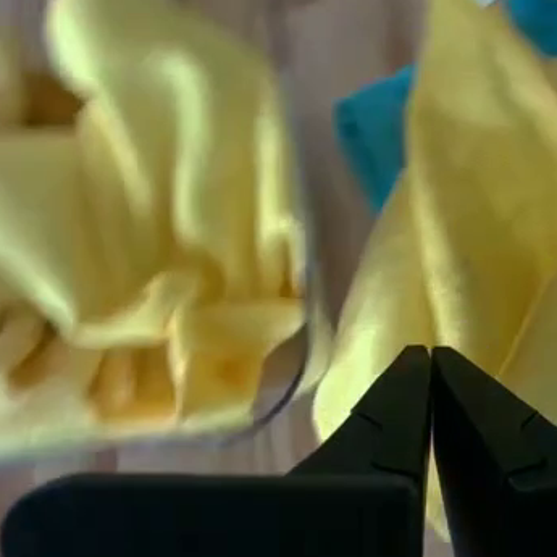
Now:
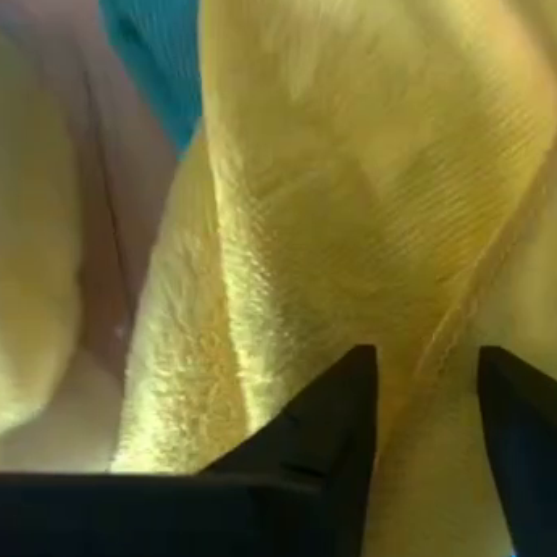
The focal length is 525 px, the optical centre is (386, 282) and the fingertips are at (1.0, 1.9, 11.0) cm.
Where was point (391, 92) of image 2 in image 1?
[509, 167]
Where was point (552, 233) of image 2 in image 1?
out of view
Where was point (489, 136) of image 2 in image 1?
out of view
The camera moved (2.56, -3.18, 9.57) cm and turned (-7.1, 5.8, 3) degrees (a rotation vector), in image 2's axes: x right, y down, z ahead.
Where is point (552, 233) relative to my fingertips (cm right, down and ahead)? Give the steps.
Same point in image 1: out of view, so can't triangulate
Depth by eye ≈ 10.2 cm
Right of the camera = (x - centre x) · depth / focal length = (552 - 386) · 10.2 / 525 = 3.2 cm
Down from the camera = (y - centre y) · depth / focal length = (233 - 282) · 10.2 / 525 = -1.0 cm
From the fingertips = (right, down, depth) - fingertips = (3.2, -1.0, 10.2) - (1.0, 1.9, 11.0) = (2.2, -2.9, -0.8) cm
Is that point where the fingertips would close? no
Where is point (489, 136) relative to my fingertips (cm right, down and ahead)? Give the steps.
Same point in image 1: out of view, so can't triangulate
Depth by eye ≈ 10.9 cm
Right of the camera = (x - centre x) · depth / focal length = (489 - 386) · 10.9 / 525 = 2.1 cm
Down from the camera = (y - centre y) · depth / focal length = (136 - 282) · 10.9 / 525 = -3.0 cm
From the fingertips = (right, down, depth) - fingertips = (2.1, -3.0, 10.9) - (1.0, 1.9, 11.0) = (1.1, -4.9, -0.1) cm
Is that point where the fingertips would close? no
